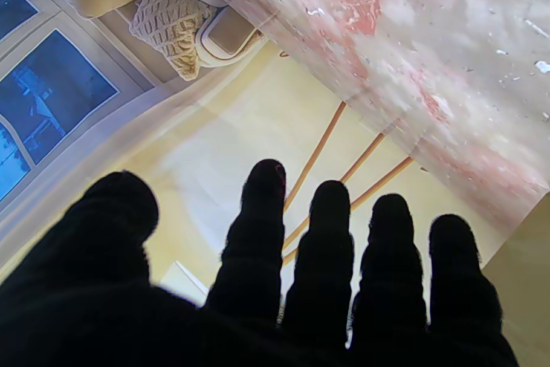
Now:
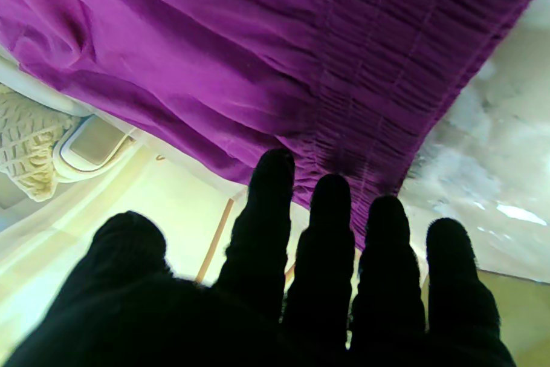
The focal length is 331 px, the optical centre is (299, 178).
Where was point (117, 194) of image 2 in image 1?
[247, 83]
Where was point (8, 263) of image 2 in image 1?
[166, 128]
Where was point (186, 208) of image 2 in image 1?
[305, 102]
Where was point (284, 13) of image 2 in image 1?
out of view
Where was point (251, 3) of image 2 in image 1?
out of view
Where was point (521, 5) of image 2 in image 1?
out of view
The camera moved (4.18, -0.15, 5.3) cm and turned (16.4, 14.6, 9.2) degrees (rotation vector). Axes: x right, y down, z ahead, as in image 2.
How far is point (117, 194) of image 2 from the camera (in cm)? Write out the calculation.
In image 1: (247, 83)
Lens distortion: small
Without the rotation = (247, 83) rotated by (-16.4, -14.6, -9.2) degrees = (151, 194)
Disparity in x = 151 - 117 = 34 px
Pixels from centre = 151 - 299 = -148 px
Depth = (focal length * move right - pixels from centre * move ahead) / disparity = (331 * 4.18 - (-148) * 5.3) / 34 = (1383.58 - (-784.4)) / 34 = 2167.98 / 34 = 63.8 cm
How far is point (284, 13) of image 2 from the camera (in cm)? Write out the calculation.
In image 1: out of view, so can't triangulate
Depth ≈ 9.6 cm
